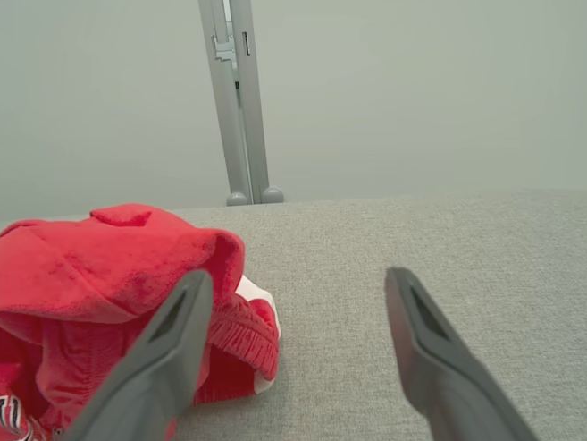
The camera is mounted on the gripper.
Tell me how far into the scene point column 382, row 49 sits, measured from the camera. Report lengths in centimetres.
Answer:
61.5 cm
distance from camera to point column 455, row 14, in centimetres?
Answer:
60.8 cm
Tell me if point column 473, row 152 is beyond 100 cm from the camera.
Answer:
Nope
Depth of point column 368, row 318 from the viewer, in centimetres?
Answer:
28.1 cm
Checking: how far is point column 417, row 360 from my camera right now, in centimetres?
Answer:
8.5 cm
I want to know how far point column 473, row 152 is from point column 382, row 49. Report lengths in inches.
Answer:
8.4 in
